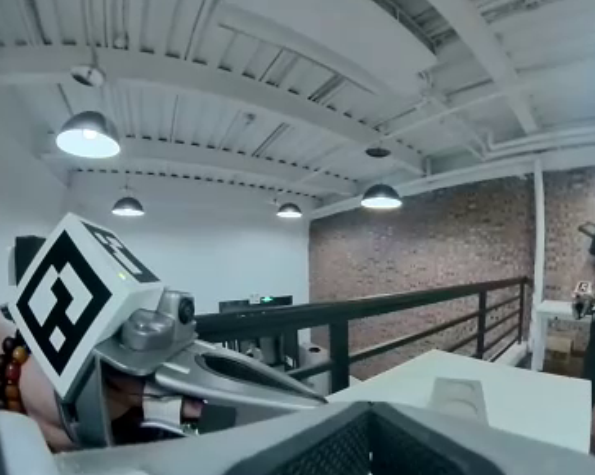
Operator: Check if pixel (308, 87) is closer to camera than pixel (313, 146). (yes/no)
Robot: yes
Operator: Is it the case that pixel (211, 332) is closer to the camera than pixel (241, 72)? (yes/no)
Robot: yes
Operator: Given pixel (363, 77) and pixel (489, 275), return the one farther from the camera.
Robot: pixel (489, 275)
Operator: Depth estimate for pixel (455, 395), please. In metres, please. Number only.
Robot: 0.38
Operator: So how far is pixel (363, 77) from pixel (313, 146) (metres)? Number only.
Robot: 1.87
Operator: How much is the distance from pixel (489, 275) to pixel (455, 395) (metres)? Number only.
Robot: 3.08
